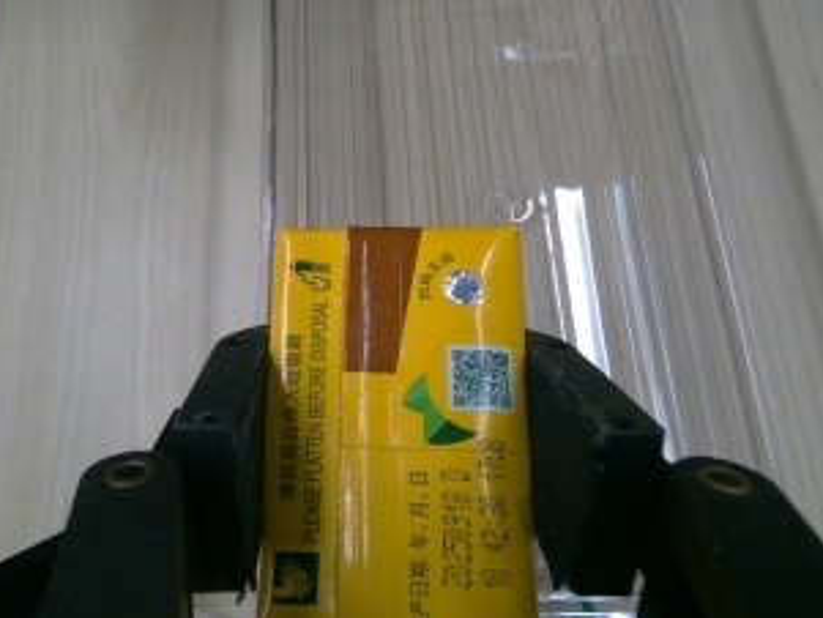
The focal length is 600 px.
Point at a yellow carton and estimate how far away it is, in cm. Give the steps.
Location: (397, 499)
Edges: (269, 438), (526, 438)
Apparent size = 526 - 269 = 257 px
True size ≈ 3.2 cm
Depth = focal length · true size / apparent size = 600 · 3.2 / 257 = 7.5 cm
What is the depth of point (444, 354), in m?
0.076
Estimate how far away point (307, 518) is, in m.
0.071
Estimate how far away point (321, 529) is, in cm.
7.0
